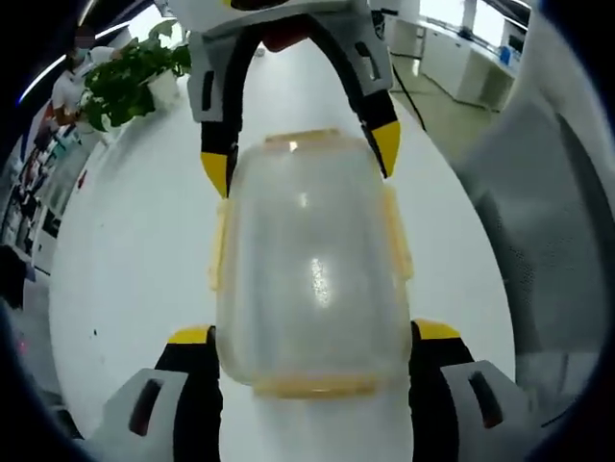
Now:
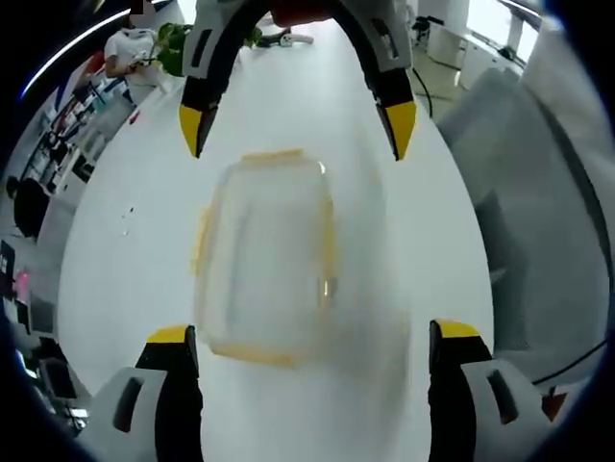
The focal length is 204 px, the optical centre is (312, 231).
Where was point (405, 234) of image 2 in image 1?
hidden
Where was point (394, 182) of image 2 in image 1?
[419, 298]
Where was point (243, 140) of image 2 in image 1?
[186, 242]
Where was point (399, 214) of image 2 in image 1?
hidden
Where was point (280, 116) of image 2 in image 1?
hidden
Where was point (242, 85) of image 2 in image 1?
[180, 131]
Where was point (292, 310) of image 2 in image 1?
out of view
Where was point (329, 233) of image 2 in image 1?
[340, 396]
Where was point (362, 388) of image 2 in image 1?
out of view
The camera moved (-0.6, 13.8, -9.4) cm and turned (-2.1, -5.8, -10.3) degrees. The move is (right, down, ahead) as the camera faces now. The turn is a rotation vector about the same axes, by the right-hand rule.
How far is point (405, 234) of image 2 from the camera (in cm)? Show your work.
Match in image 1: hidden, so can't triangulate
Depth: about 21.9 cm
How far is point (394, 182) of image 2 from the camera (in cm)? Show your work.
Match in image 1: (419, 298)
Lens distortion: too large to triangulate
Depth: about 24.8 cm
